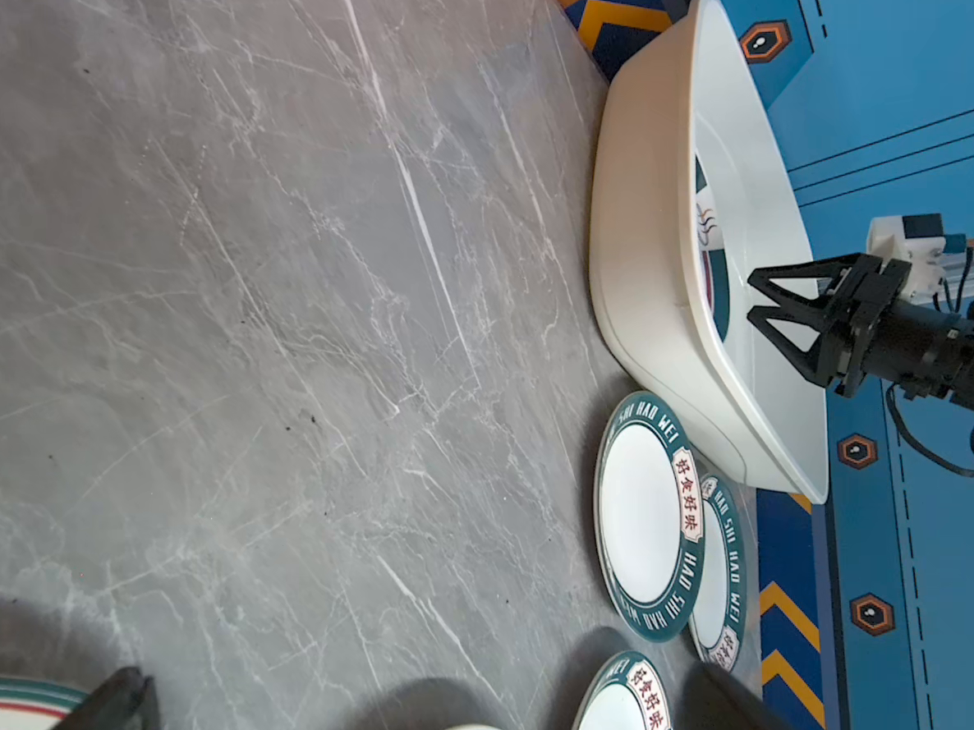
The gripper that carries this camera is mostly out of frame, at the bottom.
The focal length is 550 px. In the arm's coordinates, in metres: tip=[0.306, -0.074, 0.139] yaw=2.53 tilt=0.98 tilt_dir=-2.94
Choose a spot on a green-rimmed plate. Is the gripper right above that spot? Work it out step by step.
Green-rimmed plate: at (650, 502)
Where the gripper would land: (132, 601)
Gap right in the image ≈ 0.412 m
Gap up in the image ≈ 0.022 m
Image right, in the arm's axes = (cos(yaw), sin(yaw)) = (cos(2.53), sin(2.53)) = (-0.819, 0.574)
Image up, in the arm's axes = (-sin(yaw), cos(yaw)) = (-0.574, -0.819)
Move = gap right × image right + gap up × image up = 0.412 × (-0.819, 0.574) + 0.022 × (-0.574, -0.819) = (-0.350, 0.218) m
New position = tip + move = (0.306, -0.074) + (-0.350, 0.218) = (-0.044, 0.144) m
Length of the move = √((-0.350)² + 0.218²) = 0.412 m
Lined up (within 0.02 m)? 0.412 ≥ 0.02, so no
